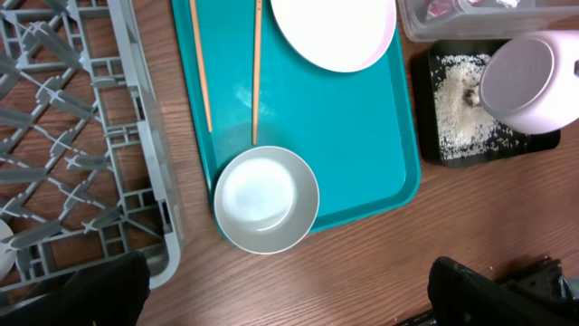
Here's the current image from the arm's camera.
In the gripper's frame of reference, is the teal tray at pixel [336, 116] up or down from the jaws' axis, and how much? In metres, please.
Move 0.048 m down.
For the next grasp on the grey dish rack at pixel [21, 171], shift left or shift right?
I'm going with left.
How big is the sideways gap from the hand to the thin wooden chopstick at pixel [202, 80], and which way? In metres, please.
Best guess: 0.103 m left.
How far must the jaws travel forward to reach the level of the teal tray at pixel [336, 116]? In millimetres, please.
The teal tray at pixel [336, 116]: 323 mm.
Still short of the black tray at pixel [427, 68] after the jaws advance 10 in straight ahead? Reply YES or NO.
YES
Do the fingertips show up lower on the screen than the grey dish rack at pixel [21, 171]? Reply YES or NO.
YES.
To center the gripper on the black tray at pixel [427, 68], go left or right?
Right!
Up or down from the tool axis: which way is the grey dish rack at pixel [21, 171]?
Shift down.
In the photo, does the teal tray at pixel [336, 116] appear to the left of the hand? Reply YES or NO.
NO
